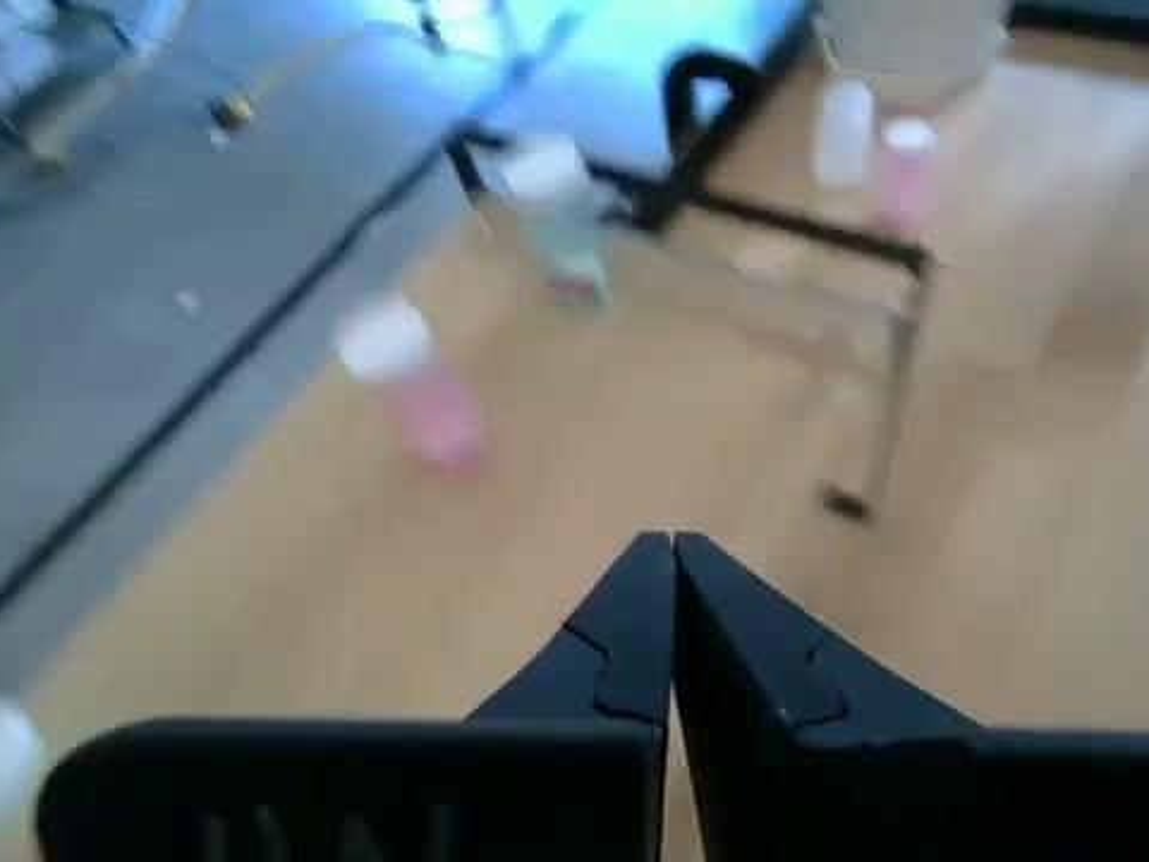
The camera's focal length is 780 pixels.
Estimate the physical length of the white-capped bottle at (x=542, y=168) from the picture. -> 0.067 metres
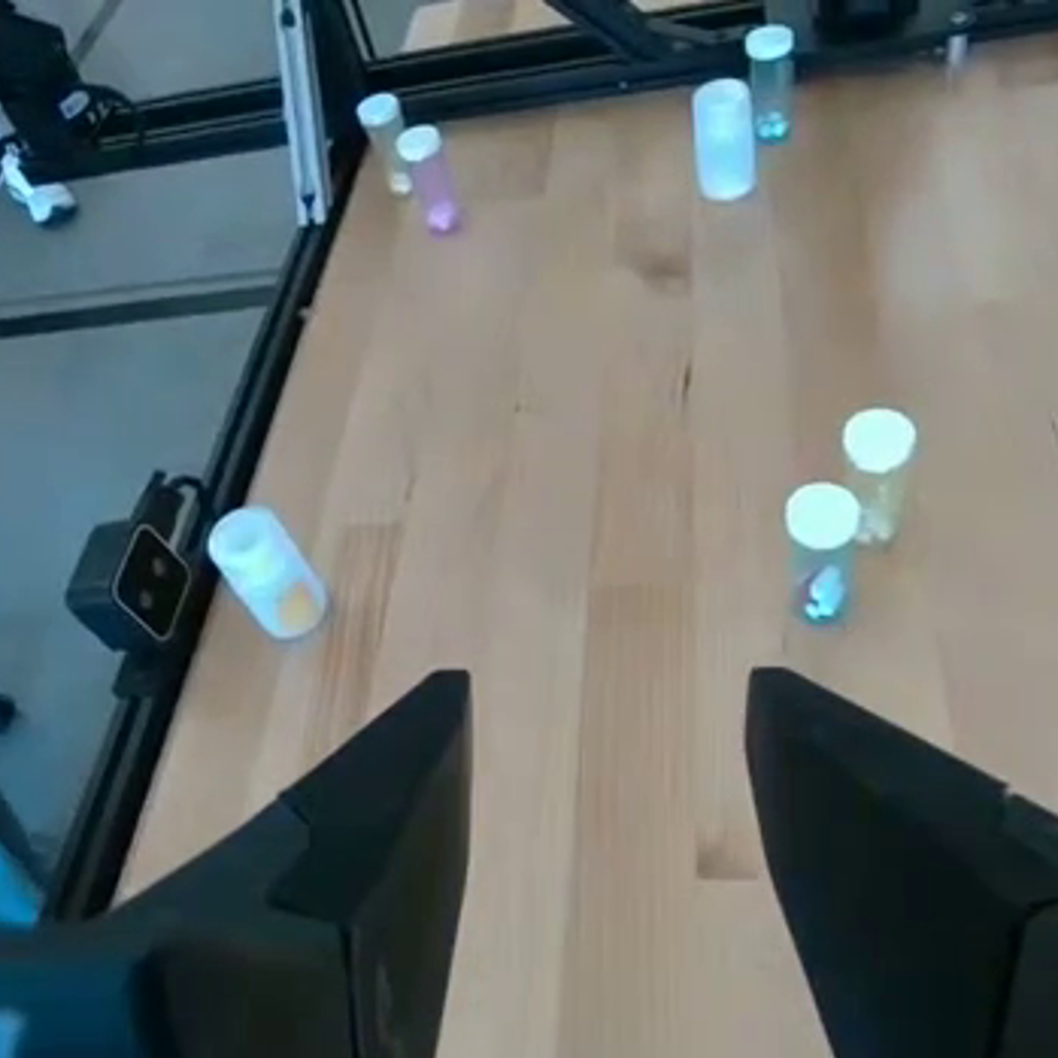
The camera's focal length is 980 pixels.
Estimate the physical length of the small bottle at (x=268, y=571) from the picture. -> 0.066 metres
